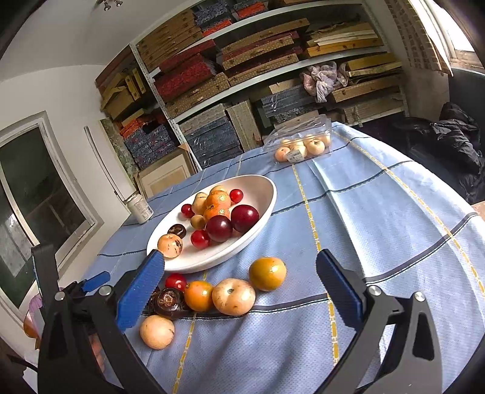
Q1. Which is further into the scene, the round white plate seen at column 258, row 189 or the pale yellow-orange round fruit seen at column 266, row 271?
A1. The round white plate

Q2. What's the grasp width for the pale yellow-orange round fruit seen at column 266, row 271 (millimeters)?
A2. 38 mm

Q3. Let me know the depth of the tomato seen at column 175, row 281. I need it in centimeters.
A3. 22.5 cm

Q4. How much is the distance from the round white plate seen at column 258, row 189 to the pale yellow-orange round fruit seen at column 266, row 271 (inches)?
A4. 8.0 in

